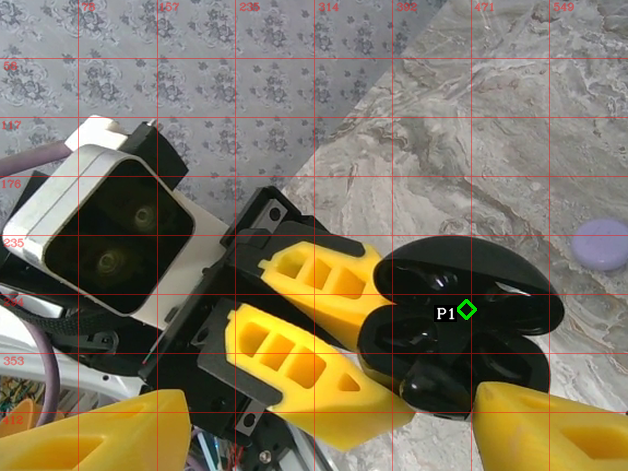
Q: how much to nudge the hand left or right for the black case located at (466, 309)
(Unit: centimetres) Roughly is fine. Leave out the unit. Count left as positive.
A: -4
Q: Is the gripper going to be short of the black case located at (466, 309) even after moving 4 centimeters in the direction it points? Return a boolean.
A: False
